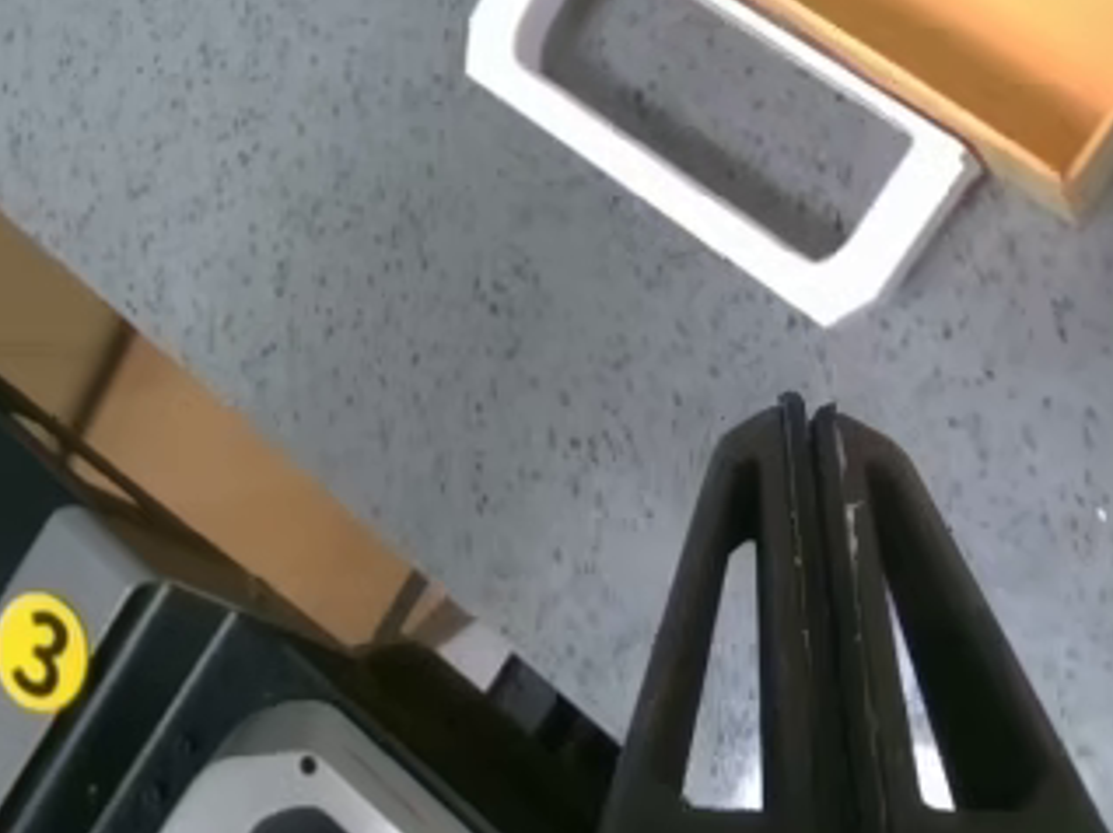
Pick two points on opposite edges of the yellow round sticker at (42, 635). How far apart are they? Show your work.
Physical span ≈ 4.9 cm
Opposite edges: (42, 593), (42, 712)
Span in pixels = 712 - 593 = 119 px
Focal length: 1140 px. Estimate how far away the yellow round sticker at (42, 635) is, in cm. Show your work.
Depth = focal length × physical span / span in pixels = 1140 × 4.9 / 119 = 46.9 cm
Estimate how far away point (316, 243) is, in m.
0.392
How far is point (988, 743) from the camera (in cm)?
8.6
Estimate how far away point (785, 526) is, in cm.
10.4
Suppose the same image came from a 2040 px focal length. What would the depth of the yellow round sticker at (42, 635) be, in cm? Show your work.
Depth = focal length × physical span / span in pixels = 2040 × 4.9 / 119 = 84.0 cm
